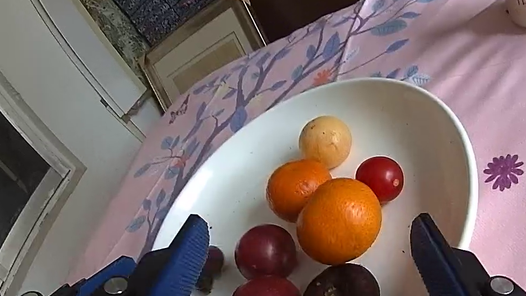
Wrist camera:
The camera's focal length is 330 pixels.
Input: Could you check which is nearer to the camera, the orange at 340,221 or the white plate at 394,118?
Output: the orange
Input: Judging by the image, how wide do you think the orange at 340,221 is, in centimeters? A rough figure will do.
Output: 4 centimeters
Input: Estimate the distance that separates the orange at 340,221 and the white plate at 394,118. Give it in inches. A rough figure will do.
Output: 4 inches
